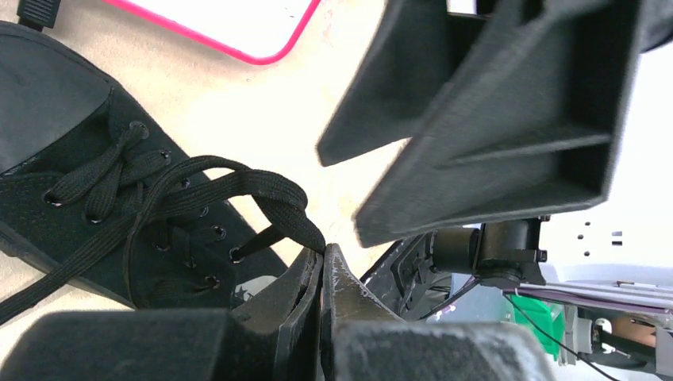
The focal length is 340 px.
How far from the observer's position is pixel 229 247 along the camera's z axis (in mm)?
193

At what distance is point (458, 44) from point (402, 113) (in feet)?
0.13

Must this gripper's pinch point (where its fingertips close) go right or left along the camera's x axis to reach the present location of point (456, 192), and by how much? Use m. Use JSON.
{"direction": "right", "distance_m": 0.046}

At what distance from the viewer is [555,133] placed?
105 millimetres

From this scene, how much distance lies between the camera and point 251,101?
0.27m

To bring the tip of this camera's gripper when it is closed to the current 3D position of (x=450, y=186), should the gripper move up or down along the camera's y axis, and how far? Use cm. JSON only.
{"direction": "up", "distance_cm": 2.7}

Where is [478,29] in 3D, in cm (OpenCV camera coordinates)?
(5.8, -6.9, 14.3)

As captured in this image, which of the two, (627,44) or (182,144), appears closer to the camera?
(627,44)

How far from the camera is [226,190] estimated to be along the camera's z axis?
0.14m

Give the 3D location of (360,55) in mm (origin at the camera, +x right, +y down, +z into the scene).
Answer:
(21, -156, 385)

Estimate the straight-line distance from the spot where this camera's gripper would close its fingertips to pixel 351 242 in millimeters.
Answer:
220

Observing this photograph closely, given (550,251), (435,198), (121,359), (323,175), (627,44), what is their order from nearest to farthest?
(121,359)
(627,44)
(435,198)
(323,175)
(550,251)

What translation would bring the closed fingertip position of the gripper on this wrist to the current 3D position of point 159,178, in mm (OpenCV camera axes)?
(-75, -32, 7)

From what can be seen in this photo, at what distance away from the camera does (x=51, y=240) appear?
0.15 m

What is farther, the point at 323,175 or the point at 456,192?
the point at 323,175

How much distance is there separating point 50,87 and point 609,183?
216 mm

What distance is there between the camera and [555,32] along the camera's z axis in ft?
0.30

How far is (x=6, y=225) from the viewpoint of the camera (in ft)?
0.47

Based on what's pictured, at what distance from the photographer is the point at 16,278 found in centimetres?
16.5

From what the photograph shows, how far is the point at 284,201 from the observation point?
12.9cm

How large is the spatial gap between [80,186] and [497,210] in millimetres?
172

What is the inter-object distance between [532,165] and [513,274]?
0.32m

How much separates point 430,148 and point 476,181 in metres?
0.02

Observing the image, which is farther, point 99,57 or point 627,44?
point 99,57

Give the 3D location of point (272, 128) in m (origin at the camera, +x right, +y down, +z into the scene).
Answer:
(-0.058, -0.055, 0.288)

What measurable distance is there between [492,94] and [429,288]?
418 millimetres

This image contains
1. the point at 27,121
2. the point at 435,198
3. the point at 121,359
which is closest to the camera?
the point at 121,359
